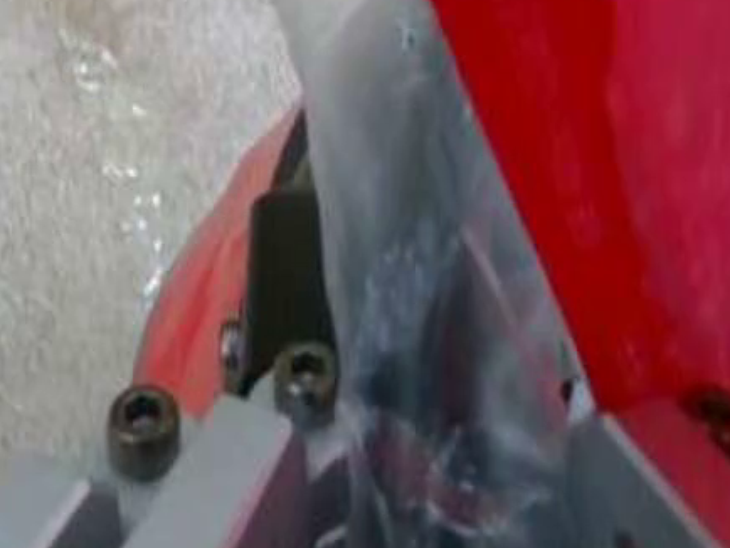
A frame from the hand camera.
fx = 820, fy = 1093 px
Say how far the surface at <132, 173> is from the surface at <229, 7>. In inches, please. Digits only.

5.6

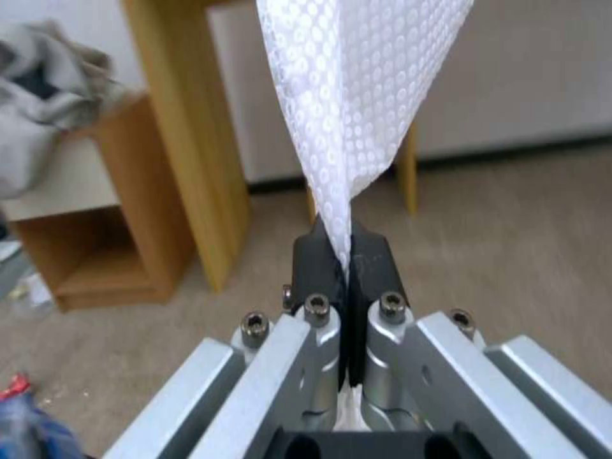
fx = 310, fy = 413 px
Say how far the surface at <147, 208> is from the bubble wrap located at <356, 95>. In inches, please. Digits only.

37.6

